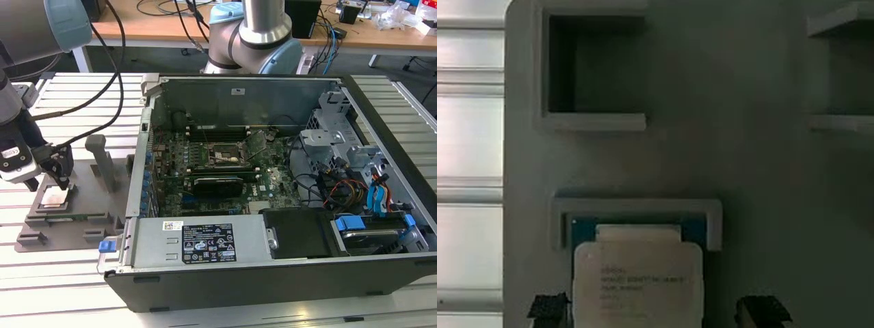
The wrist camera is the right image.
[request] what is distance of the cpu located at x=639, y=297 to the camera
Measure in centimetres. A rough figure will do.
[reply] 19
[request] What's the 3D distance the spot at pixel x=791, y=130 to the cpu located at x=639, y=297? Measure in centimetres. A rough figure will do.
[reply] 8
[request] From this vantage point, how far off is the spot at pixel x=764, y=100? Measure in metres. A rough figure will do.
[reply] 0.20
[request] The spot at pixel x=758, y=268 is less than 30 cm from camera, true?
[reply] yes
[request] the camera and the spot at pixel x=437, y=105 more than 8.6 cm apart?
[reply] yes
